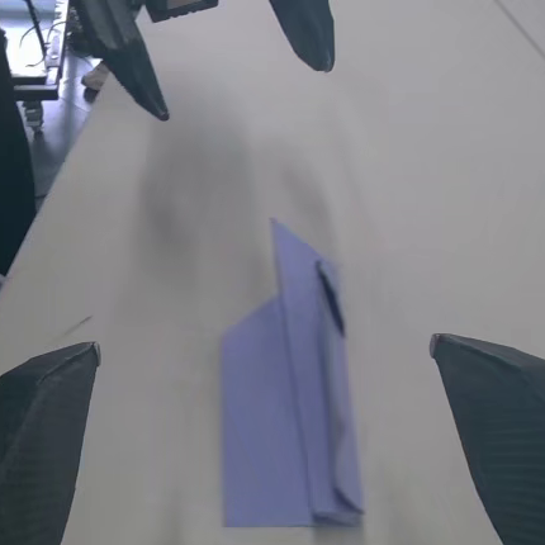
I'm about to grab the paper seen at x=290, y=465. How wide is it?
Just about 5.0 centimetres.
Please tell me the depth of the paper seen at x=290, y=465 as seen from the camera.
The paper seen at x=290, y=465 sits about 17.8 centimetres away.
